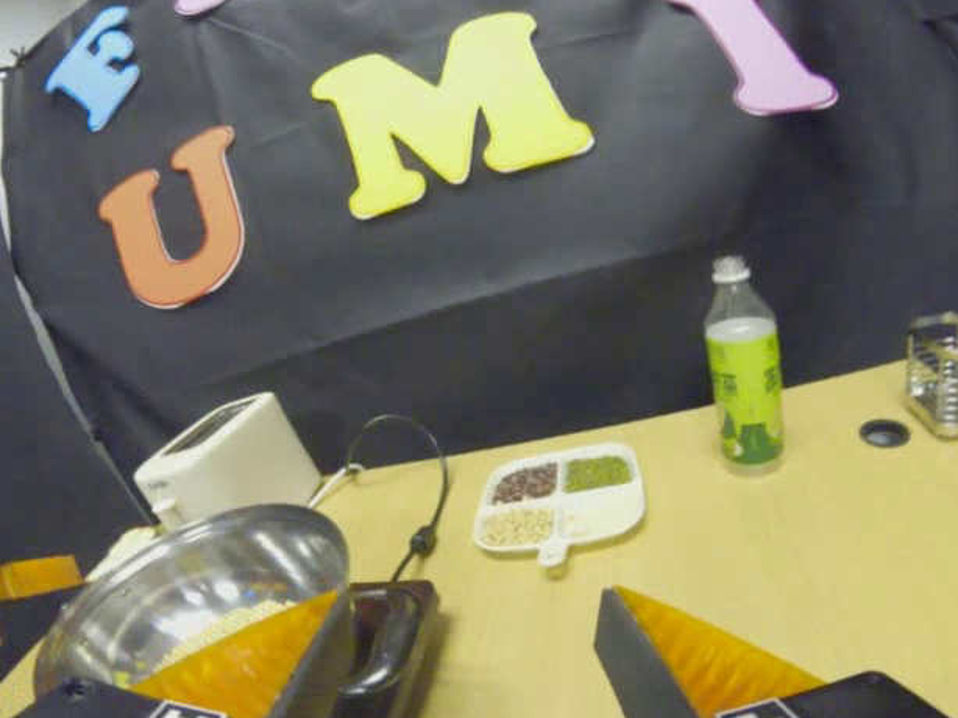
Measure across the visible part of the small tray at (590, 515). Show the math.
Actual span ≈ 16.5 cm
Edge pixels: (475, 525), (643, 489)
Span in pixels = √((643 - 475)² + (525 - 489)²) = 172 px
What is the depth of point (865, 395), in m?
0.437
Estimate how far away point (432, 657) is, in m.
0.339
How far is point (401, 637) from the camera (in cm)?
23.6
